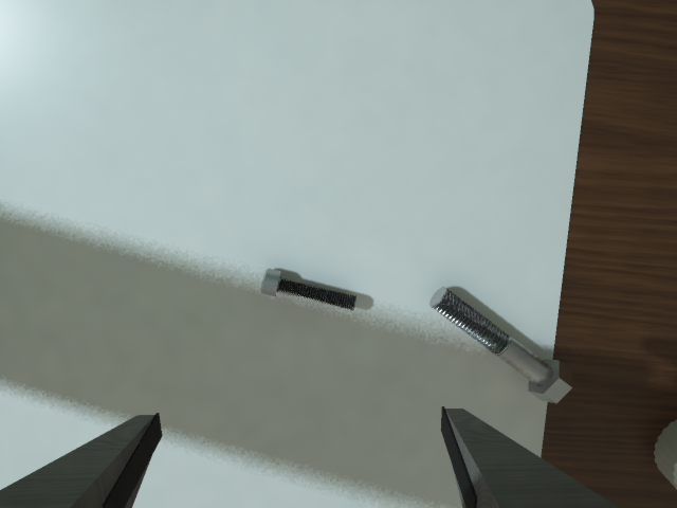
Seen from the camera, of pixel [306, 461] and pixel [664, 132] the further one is pixel [306, 461].
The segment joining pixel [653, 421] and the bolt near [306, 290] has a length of 19.9 cm.
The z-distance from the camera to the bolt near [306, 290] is 22.9 cm.
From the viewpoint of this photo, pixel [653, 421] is 25.9 cm away.
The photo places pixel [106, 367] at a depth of 25.0 cm.
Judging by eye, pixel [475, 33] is 20.7 cm from the camera.
